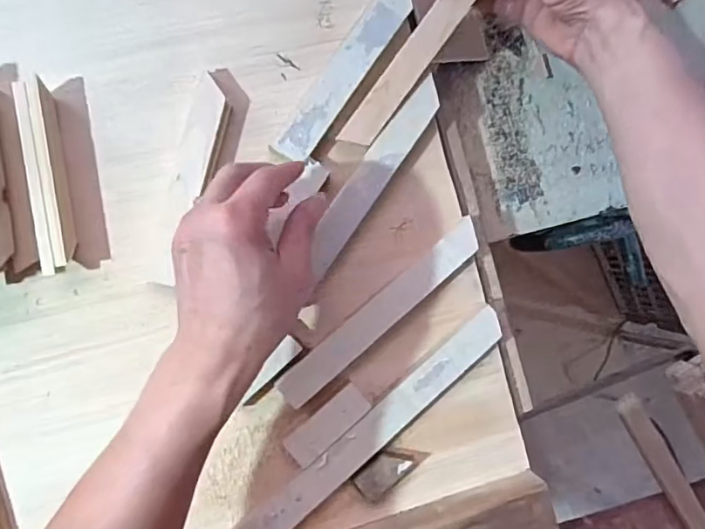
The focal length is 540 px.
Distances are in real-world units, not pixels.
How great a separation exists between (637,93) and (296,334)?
1.052ft

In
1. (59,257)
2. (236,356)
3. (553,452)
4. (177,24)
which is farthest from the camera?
(553,452)

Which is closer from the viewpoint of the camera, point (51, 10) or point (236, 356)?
point (236, 356)

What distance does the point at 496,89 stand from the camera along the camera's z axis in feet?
1.758

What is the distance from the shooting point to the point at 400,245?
471mm

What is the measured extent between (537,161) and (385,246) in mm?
190

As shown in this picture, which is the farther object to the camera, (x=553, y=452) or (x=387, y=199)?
(x=553, y=452)

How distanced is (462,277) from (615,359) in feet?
3.722

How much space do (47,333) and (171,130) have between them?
190 mm

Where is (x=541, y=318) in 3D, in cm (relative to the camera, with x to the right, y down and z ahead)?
(52.0, 14.7, 148.4)

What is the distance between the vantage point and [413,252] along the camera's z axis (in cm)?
47.0

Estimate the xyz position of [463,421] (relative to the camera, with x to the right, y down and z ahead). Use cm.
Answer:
(9.7, 13.7, 47.5)

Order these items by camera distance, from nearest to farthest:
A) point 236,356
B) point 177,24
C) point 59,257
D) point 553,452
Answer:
point 236,356 → point 59,257 → point 177,24 → point 553,452

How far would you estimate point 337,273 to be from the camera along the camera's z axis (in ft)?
1.531

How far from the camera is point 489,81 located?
1.755 feet

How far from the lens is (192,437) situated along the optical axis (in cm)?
30.1

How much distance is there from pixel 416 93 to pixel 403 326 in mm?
203

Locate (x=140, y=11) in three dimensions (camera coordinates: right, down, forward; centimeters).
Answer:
(-18.2, -21.8, 45.3)

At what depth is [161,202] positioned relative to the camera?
0.435 metres

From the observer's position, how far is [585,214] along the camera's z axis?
53.8 cm

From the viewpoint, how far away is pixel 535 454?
147.2 cm

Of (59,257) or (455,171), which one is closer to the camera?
(59,257)

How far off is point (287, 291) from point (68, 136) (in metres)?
0.250
